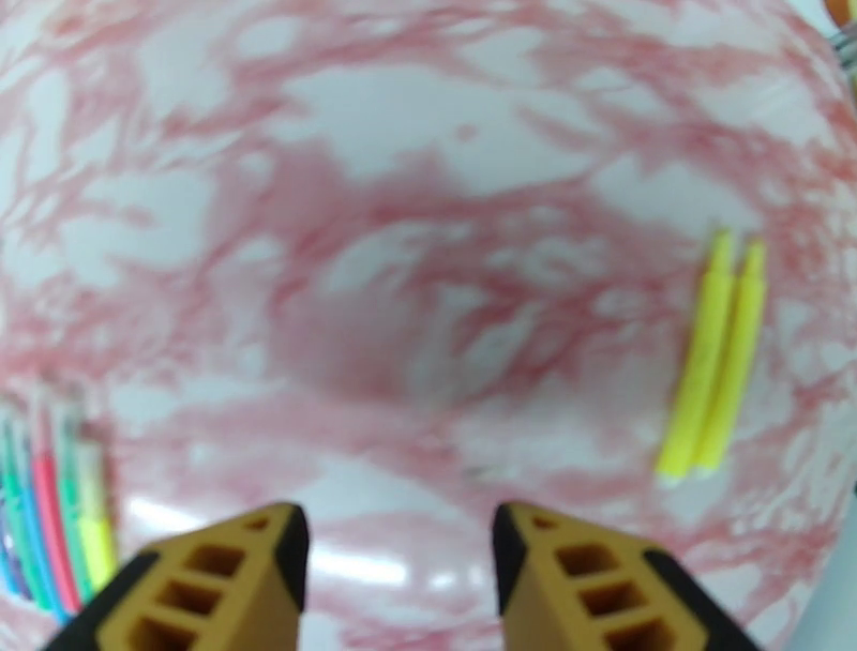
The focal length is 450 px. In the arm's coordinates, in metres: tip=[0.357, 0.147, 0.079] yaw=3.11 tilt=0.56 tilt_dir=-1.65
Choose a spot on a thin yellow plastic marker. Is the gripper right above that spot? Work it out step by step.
Thin yellow plastic marker: at (718, 281)
Where the gripper would land: (404, 453)
Gap right in the image ≈ 0.141 m
Gap up in the image ≈ 0.065 m
Image right, in the arm's axes = (cos(yaw), sin(yaw)) = (cos(3.11), sin(3.11)) = (-1.000, 0.032)
Image up, in the arm's axes = (-sin(yaw), cos(yaw)) = (-0.032, -1.000)
Move = gap right × image right + gap up × image up = 0.141 × (-1.000, 0.032) + 0.065 × (-0.032, -1.000) = (-0.143, -0.060) m
New position = tip + move = (0.357, 0.147) + (-0.143, -0.060) = (0.214, 0.087) m
Length of the move = √((-0.143)² + (-0.060)²) = 0.155 m
Lined up (within 0.02 m)? 0.155 ≥ 0.02, so no
